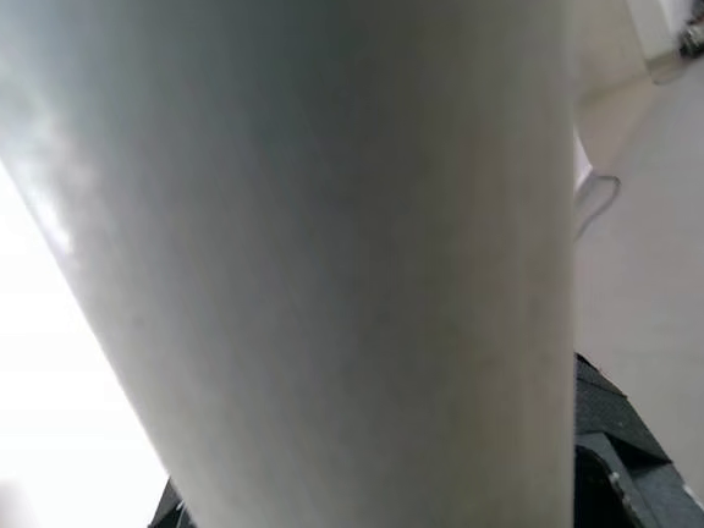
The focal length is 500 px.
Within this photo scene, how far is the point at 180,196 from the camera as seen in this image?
0.04m

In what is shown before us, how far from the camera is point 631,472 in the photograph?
0.210 ft

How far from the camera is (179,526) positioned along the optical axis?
6.8cm

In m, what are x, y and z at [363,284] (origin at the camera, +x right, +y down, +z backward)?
(0.001, 0.002, -0.047)

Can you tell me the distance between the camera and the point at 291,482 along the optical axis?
60 mm

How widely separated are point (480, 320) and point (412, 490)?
0.084ft

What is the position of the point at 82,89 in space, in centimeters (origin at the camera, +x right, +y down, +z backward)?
(-2.4, -1.6, -4.4)

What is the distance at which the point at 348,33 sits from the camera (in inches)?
1.73

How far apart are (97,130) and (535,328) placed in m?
0.05

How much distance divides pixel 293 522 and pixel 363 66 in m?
0.06

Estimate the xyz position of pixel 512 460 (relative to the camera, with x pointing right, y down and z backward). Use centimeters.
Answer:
(2.0, 2.5, -6.3)

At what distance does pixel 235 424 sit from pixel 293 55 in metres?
0.04

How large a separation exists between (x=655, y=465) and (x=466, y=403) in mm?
29

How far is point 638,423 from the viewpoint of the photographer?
67mm

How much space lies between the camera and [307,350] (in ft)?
0.16

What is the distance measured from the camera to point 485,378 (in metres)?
0.05

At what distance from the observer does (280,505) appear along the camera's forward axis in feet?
0.20
